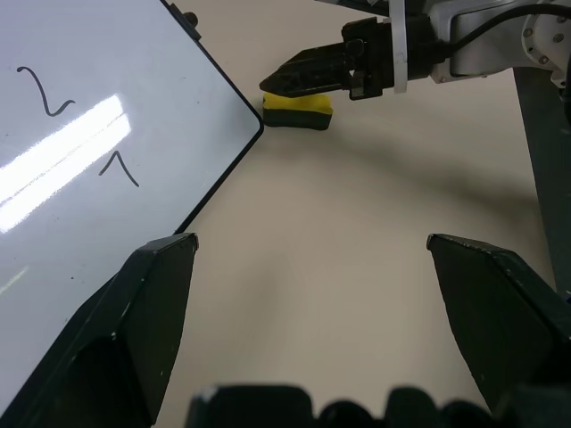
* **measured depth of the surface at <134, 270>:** 70 mm
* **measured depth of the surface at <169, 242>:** 90 mm
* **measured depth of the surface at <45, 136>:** 199 mm
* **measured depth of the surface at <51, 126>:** 202 mm
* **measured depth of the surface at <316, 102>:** 326 mm
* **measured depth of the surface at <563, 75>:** 236 mm
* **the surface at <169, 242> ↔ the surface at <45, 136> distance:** 162 mm
